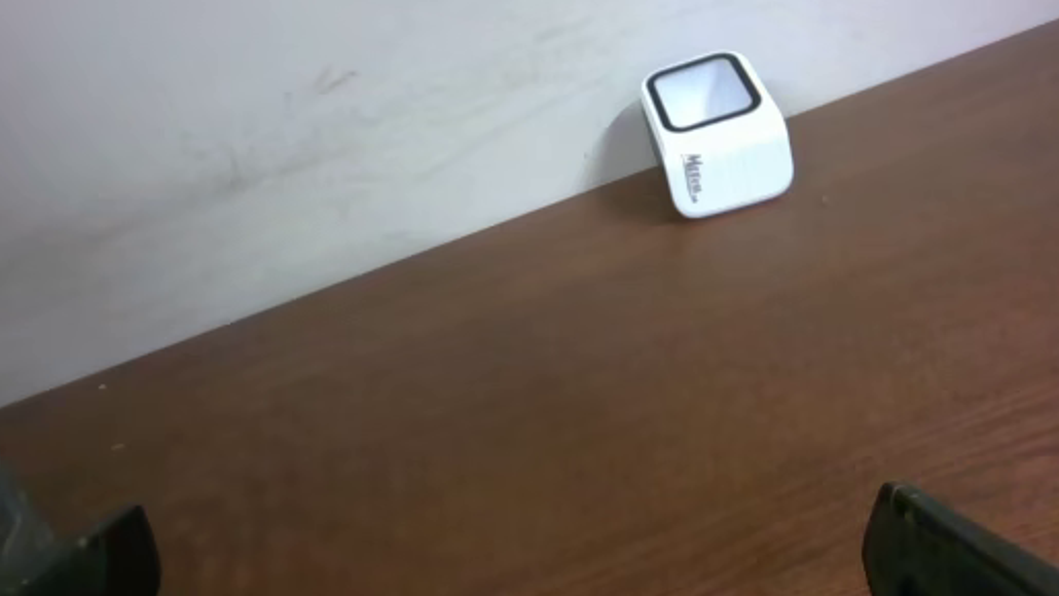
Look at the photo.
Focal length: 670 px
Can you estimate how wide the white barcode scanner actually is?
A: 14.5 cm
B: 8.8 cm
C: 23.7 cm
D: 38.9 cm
B
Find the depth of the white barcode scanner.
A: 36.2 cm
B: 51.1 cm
B
